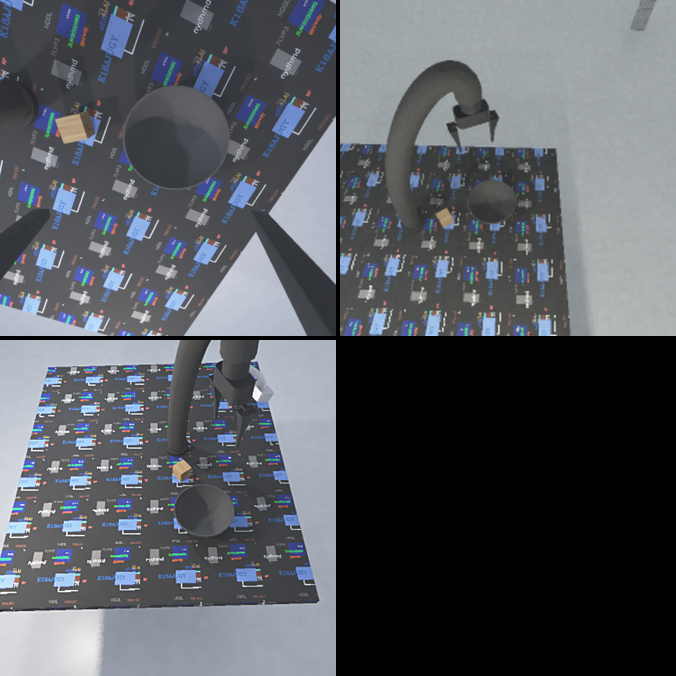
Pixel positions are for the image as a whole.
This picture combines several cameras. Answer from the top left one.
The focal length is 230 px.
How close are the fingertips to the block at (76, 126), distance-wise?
35.6 cm

